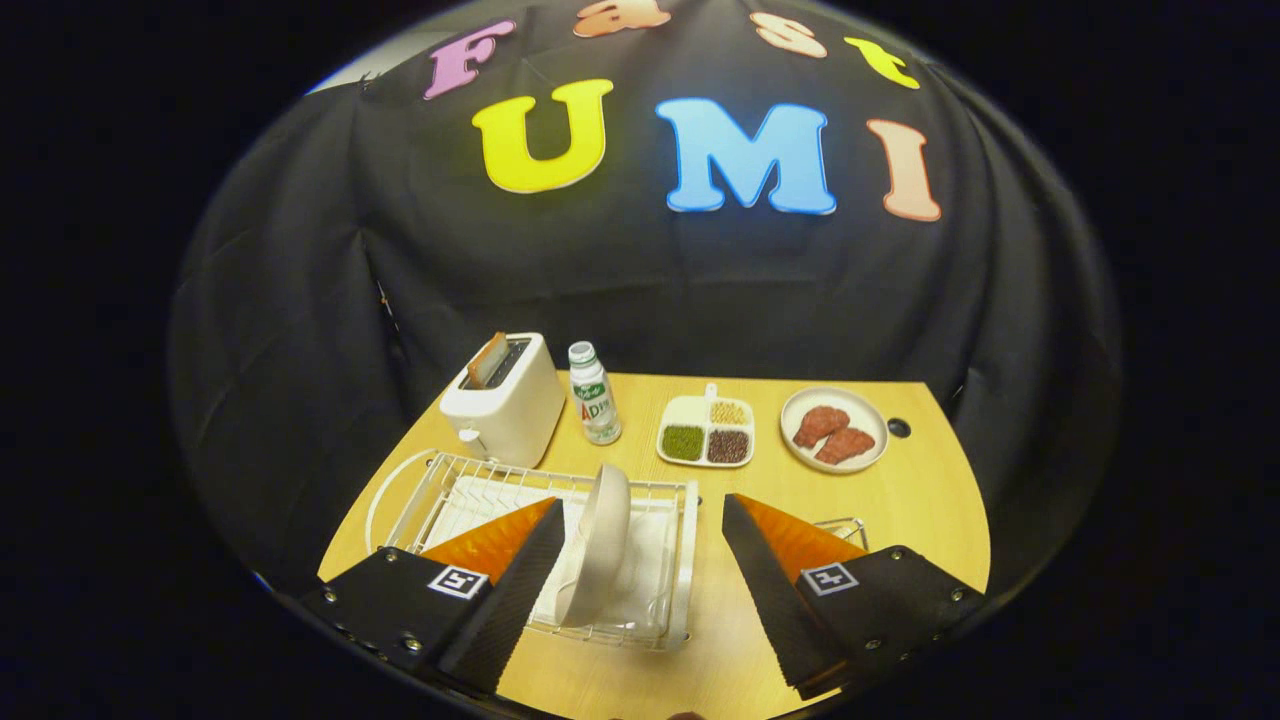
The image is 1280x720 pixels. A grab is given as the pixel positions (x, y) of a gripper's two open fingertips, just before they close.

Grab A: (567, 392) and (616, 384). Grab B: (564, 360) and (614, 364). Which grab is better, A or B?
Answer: B

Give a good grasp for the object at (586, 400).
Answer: [[564, 374], [608, 365]]

